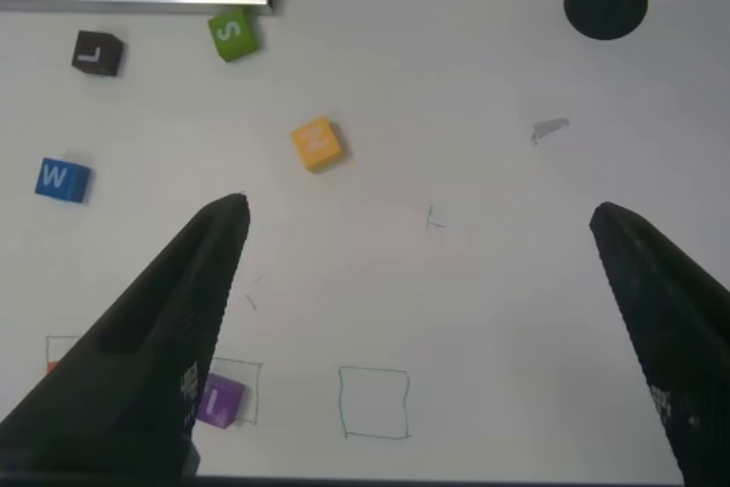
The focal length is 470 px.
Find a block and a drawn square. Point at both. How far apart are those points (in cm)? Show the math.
Block: at (96, 50), depth ≈ 36.0 cm
Drawn square: at (375, 387), depth ≈ 33.2 cm
Offset in the image plane ≈ 33.3 cm
Depth offset = 36.0 − 33.2 = 2.8 cm
Total distance = √(offset in the image plane² + depth offset²) = √(33.3² + 2.8²) = 33.4 cm
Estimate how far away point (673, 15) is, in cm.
33.5
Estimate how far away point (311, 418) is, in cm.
33.4
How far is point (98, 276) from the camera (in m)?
0.361
